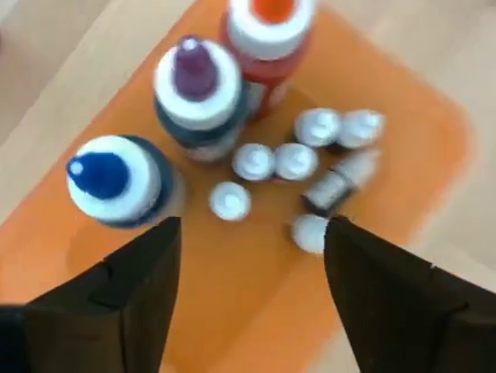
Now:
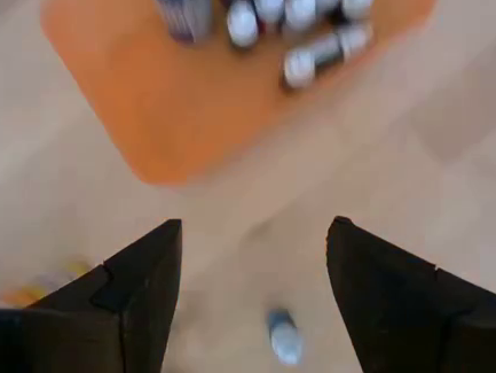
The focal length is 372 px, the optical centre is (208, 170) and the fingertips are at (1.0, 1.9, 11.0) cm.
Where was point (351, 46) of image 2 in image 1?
[361, 176]
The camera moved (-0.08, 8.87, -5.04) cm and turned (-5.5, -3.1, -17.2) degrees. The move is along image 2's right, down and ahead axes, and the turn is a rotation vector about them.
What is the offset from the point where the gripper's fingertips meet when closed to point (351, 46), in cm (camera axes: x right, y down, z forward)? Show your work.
In image 1: (361, 176)
Lens distortion: small
With the camera's turn undone = (361, 176) rotated by (5.5, 3.1, 17.2) degrees = (381, 190)
Parallax in y = 190 - 46 = 144 px
Pixels from centre = 190 - 170 = 20 px
Depth = (focal length * move down - pixels from centre * move ahead) / parallax = (372 * 8.87 - 20 * (-5.04)) / 144 = (3299.64 - (-100.8)) / 144 = 3400.44 / 144 = 23.6 cm
Right of the camera = (x - centre x) * depth / focal length = (351 - 208) * 23.6 / 372 = 9.1 cm
Down from the camera = (y - centre y) * depth / focal length = (46 - 170) * 23.6 / 372 = -7.9 cm
Offset = (right, down, depth) - fingertips = (9.1, -7.9, 23.6) - (1.0, 1.9, 11.0) = (8.1, -9.8, 12.6) cm
If I closed now, would that point be between the fingertips? no
